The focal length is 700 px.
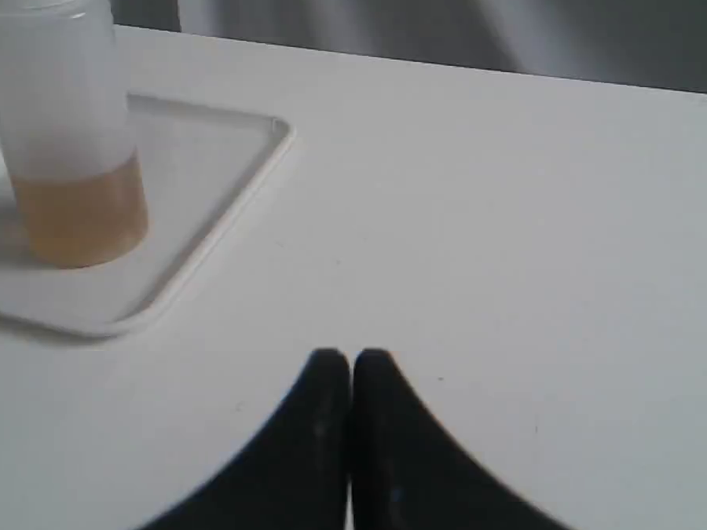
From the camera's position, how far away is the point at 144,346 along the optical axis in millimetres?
365

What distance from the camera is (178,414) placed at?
1.088 feet

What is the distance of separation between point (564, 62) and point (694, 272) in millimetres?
792

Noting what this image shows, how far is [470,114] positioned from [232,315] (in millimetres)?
312

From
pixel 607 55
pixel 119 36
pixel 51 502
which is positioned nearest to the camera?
pixel 51 502

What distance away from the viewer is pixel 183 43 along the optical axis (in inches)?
27.62

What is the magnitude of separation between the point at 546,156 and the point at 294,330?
0.272 meters

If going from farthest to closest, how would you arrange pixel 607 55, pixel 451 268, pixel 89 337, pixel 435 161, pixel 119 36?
1. pixel 607 55
2. pixel 119 36
3. pixel 435 161
4. pixel 451 268
5. pixel 89 337

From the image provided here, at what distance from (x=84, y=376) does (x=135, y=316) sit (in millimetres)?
46

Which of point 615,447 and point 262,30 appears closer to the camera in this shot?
point 615,447

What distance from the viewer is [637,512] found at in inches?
11.94

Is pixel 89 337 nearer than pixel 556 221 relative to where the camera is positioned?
Yes

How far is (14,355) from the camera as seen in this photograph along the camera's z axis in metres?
0.357

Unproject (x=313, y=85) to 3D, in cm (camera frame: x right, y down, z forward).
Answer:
(-3.7, -16.3, 63.5)

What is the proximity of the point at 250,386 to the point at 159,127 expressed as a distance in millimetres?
289

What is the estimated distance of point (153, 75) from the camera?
63.5 centimetres

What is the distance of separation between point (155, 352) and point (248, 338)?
0.157 ft

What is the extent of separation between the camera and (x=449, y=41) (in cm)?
117.3

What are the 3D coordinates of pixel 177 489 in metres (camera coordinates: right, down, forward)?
(-0.075, 0.095, 0.300)

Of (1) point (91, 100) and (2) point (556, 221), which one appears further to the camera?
(2) point (556, 221)

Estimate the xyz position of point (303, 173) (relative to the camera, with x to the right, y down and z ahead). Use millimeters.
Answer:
(-36, -67, 512)

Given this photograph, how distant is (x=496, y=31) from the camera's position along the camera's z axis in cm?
114.3

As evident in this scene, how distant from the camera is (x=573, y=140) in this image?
56.7 cm
